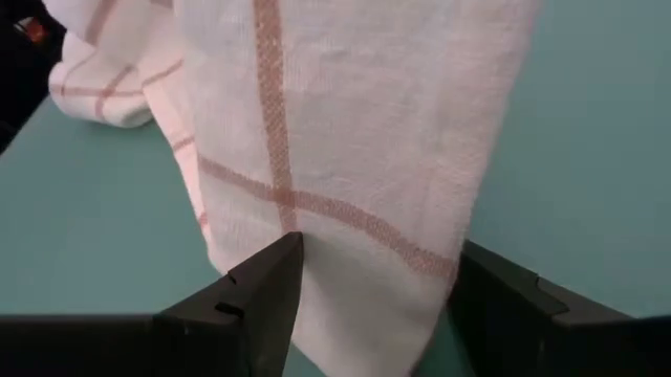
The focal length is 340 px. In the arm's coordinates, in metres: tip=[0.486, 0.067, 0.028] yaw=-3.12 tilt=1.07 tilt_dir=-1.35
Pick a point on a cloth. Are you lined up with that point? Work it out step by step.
Cloth: at (327, 101)
Spot straight below the gripper: (371, 248)
Error right in the picture ≈ 0.000 m
Error up in the picture ≈ 0.021 m
Picture right, in the arm's axes = (cos(yaw), sin(yaw)) = (cos(-3.12), sin(-3.12)) = (-1.000, -0.022)
Picture up, in the arm's axes = (-sin(yaw), cos(yaw)) = (0.022, -1.000)
Move = error right × picture right + error up × picture up = 0.000 × (-1.000, -0.022) + 0.021 × (0.022, -1.000) = (0.000, -0.021) m
Target = tip + move = (0.486, 0.067) + (0.000, -0.021) = (0.486, 0.046) m
Distance to move = √(0.000² + (-0.021)²) = 0.021 m
Lined up (within 0.02 m)? 0.021 ≥ 0.02, so no
